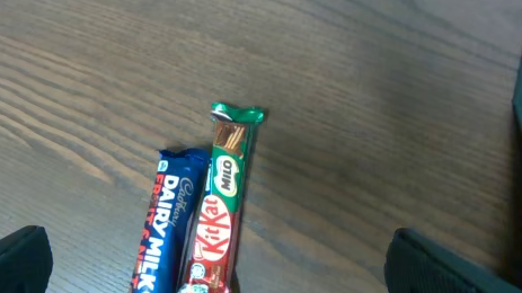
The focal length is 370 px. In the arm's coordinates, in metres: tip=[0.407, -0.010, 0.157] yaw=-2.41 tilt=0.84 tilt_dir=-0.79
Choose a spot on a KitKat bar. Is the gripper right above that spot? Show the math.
KitKat bar: at (205, 287)
Spot straight below the gripper: (224, 258)
Offset right in the image ≈ -0.012 m
Offset up in the image ≈ -0.018 m
Image right, in the arm's axes = (cos(yaw), sin(yaw)) = (cos(-2.41), sin(-2.41)) = (-0.744, -0.668)
Image up, in the arm's axes = (-sin(yaw), cos(yaw)) = (0.668, -0.744)
Move = offset right × image right + offset up × image up = -0.012 × (-0.744, -0.668) + (-0.018) × (0.668, -0.744) = (-0.003, 0.021) m
New position = tip + move = (0.407, -0.010) + (-0.003, 0.021) = (0.404, 0.011) m
Length of the move = √((-0.003)² + 0.021²) = 0.021 m
Lined up (within 0.02 m)? 0.021 ≥ 0.02, so no
